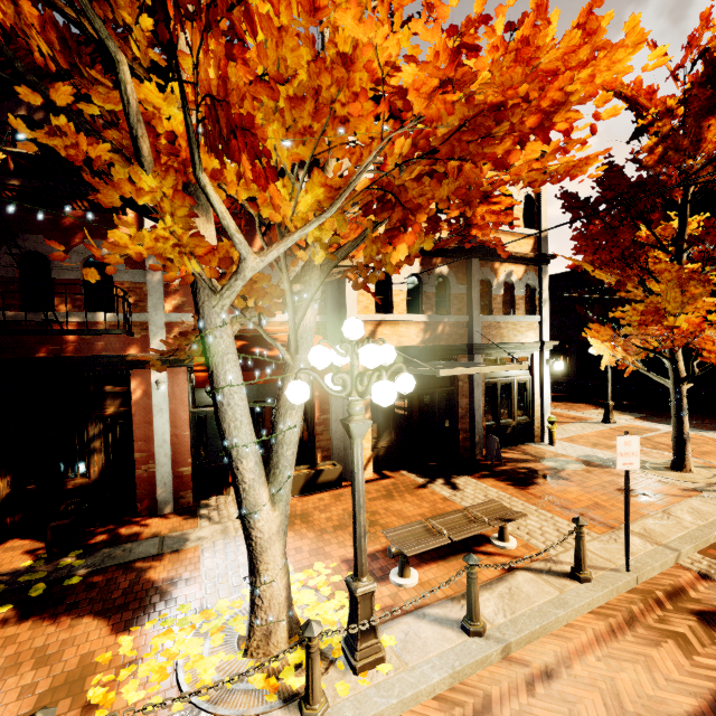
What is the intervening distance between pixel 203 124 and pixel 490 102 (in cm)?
219

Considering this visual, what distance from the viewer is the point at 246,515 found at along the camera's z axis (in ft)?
12.7

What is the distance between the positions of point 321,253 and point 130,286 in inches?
225

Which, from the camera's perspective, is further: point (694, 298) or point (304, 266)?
point (694, 298)

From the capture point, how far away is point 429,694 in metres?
3.58

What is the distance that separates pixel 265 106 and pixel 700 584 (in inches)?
316

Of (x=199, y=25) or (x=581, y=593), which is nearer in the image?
(x=199, y=25)

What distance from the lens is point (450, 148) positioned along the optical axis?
2914 millimetres

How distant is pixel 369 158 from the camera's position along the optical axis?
306cm

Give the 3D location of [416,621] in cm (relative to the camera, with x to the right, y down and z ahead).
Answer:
(72, 324, 441)

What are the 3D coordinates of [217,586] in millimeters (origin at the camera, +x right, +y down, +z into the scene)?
(-2027, 3303, 5168)

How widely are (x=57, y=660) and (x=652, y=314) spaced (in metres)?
11.7

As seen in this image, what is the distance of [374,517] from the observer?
7.18 meters

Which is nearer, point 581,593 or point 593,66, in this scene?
point 593,66

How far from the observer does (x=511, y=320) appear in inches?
444

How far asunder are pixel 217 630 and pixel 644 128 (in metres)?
13.1

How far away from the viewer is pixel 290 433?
14.0 feet

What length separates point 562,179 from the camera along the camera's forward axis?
4.32m

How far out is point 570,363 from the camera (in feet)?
108

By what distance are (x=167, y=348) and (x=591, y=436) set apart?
13.7 metres

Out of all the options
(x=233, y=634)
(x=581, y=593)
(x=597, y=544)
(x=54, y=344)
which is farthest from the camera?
(x=54, y=344)

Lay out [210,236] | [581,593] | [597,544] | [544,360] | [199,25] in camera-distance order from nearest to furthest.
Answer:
[199,25]
[210,236]
[581,593]
[597,544]
[544,360]

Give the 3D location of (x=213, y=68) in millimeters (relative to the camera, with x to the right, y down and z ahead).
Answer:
(-791, -1579, 1955)
